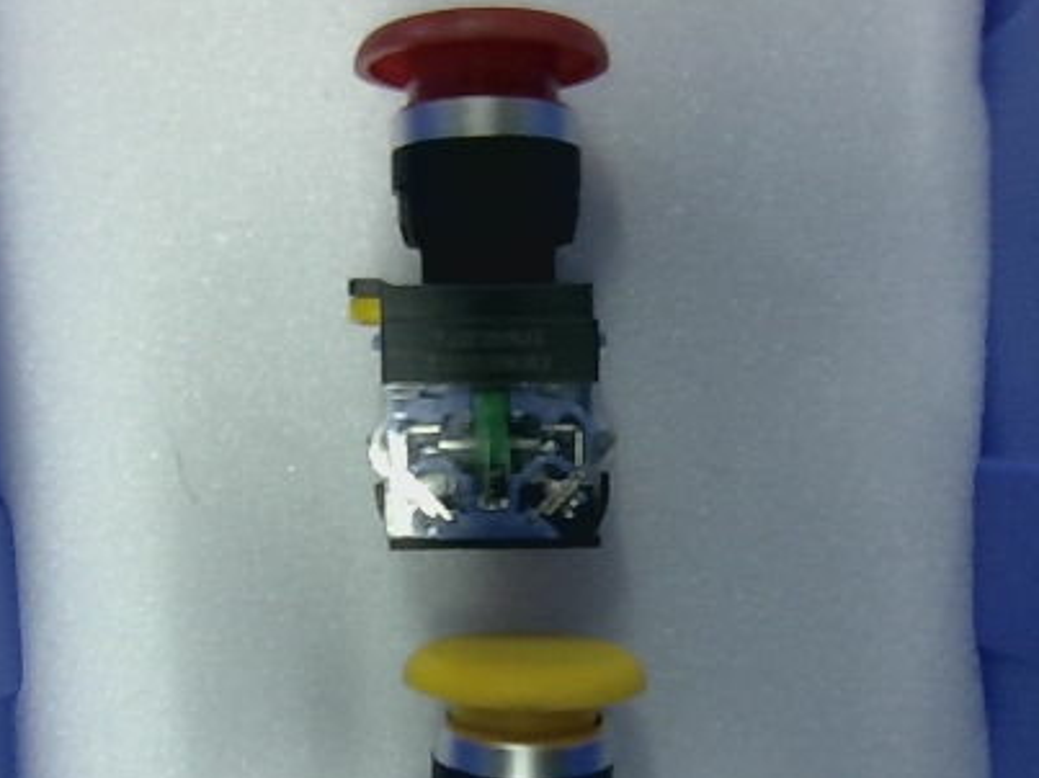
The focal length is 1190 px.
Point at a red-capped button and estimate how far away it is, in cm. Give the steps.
Pixel: (524, 52)
Edge pixels: (356, 57), (606, 52)
Span in pixels = √((606 − 356)² + (57 − 52)²) = 250 px
Real span ≈ 3.6 cm
Distance = focal length × real span / span in pixels = 1190 × 3.6 / 250 = 17.1 cm
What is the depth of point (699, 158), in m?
0.204
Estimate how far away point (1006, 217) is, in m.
0.201
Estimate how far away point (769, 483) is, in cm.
21.0
